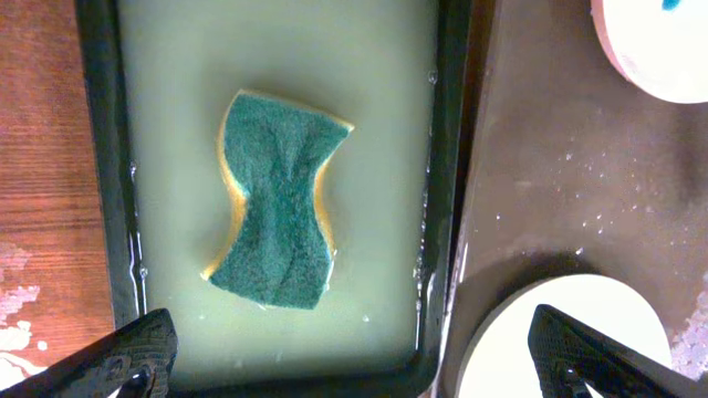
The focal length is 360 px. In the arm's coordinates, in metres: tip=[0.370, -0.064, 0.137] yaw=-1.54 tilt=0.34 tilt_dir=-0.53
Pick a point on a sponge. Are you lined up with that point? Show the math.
Sponge: at (271, 210)
Where the gripper would land: (314, 222)
Gap right in the image ~ -0.025 m
Gap up in the image ~ 0.009 m
Image right, in the arm's axes = (cos(yaw), sin(yaw)) = (cos(-1.54), sin(-1.54)) = (0.031, -1.000)
Image up, in the arm's axes = (-sin(yaw), cos(yaw)) = (1.000, 0.031)
Move = gap right * image right + gap up * image up = -0.025 * (0.031, -1.000) + 0.009 * (1.000, 0.031) = (0.008, 0.025) m
Target = tip + move = (0.370, -0.064) + (0.008, 0.025) = (0.378, -0.039) m
Length of the move = sqrt(0.008**2 + 0.025**2) = 0.026 m
Lined up (within 0.02 m)? 0.026 >= 0.02, so no
